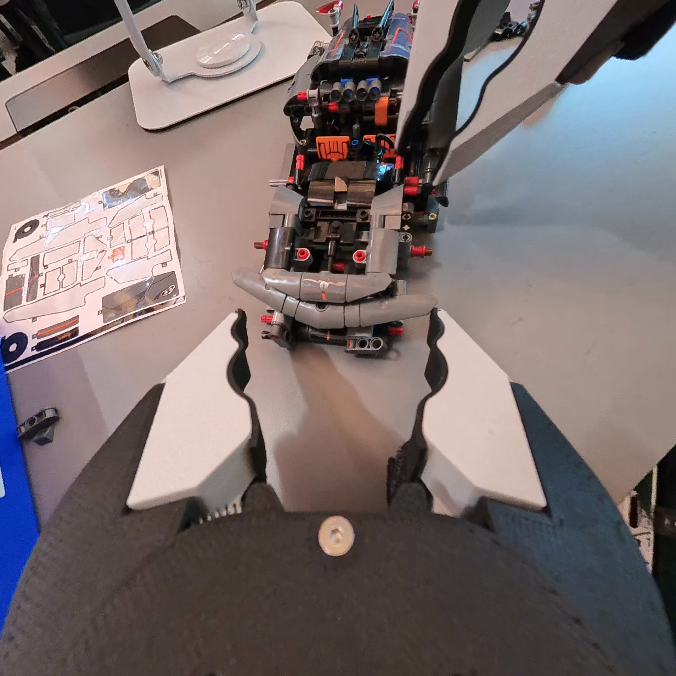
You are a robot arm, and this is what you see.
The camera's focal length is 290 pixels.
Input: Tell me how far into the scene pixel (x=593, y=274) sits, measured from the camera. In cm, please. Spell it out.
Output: Seventeen centimetres.
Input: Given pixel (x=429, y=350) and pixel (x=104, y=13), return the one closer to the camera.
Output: Pixel (x=429, y=350).
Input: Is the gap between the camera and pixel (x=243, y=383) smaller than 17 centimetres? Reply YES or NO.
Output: YES.
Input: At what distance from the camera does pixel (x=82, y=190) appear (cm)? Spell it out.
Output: Twenty-seven centimetres.
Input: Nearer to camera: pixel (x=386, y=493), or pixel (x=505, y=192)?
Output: Pixel (x=386, y=493).
